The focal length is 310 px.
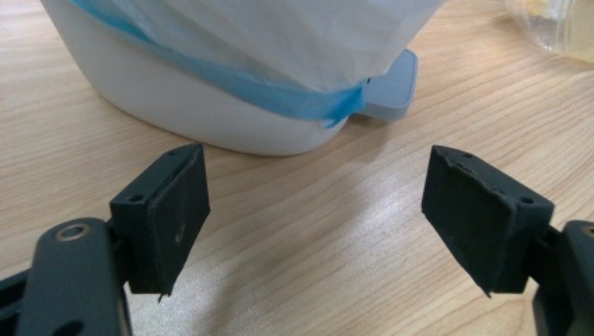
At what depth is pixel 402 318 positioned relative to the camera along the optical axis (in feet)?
0.440

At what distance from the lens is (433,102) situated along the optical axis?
0.756 feet

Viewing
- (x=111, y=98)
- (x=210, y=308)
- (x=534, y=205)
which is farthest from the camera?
(x=111, y=98)

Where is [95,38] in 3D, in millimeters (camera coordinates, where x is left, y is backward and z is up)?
(90, -135, 58)

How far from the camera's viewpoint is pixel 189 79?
0.436 feet

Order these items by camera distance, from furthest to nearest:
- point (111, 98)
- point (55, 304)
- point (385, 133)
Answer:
point (385, 133)
point (111, 98)
point (55, 304)

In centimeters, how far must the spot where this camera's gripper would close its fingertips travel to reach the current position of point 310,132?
5.6

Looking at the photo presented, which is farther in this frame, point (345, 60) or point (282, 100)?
point (282, 100)

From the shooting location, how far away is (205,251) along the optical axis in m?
0.141

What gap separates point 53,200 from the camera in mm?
146

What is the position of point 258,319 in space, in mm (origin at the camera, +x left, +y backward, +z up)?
(16, -126, -63)

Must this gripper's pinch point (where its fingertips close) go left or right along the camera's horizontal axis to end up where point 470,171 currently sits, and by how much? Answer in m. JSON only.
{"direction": "right", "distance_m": 0.044}

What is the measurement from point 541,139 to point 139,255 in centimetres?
26.6

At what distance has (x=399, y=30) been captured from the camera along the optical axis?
90 millimetres

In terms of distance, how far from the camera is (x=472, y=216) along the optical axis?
83 millimetres

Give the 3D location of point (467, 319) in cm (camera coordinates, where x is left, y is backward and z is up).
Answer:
(-7.7, -13.7, -6.9)

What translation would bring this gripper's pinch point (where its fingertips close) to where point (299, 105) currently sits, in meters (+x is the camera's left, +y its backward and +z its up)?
(0.004, -0.028, 0.023)

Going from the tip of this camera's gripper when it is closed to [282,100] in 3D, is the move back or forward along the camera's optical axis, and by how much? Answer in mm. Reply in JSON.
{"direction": "forward", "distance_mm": 24}

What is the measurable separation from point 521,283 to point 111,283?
0.304 ft

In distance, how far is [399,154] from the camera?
0.194m

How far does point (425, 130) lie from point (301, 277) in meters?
0.136

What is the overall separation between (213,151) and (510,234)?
14.6 centimetres

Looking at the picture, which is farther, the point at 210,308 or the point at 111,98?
the point at 111,98

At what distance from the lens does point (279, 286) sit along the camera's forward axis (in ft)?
0.446

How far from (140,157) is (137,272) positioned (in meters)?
0.110

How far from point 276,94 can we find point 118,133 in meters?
0.107
